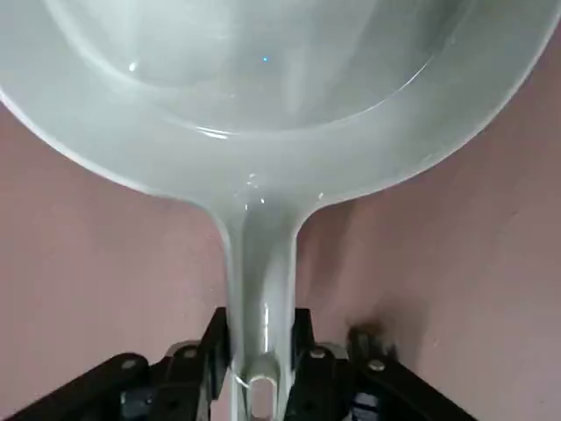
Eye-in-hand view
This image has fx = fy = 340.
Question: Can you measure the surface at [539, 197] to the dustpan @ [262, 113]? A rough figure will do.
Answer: Approximately 6 in

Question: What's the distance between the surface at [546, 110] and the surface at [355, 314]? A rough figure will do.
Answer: Approximately 6 in

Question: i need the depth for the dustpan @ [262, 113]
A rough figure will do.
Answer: Approximately 7 in

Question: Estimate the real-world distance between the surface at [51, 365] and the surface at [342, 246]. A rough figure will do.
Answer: Approximately 9 in

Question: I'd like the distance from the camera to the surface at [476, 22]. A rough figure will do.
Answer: Approximately 6 in

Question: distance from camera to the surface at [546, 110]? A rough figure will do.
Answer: Approximately 7 in

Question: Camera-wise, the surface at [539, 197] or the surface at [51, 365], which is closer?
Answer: The surface at [539, 197]

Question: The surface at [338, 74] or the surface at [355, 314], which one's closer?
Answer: The surface at [338, 74]

